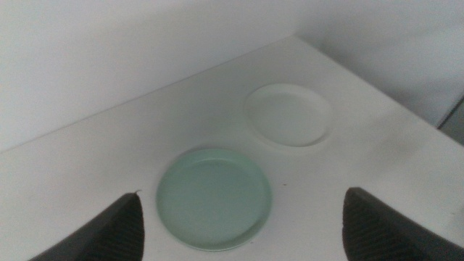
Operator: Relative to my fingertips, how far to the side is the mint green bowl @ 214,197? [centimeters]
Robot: Left by 3.2 centimeters
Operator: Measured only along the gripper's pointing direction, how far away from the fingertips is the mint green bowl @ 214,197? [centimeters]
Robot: 36.6 centimeters
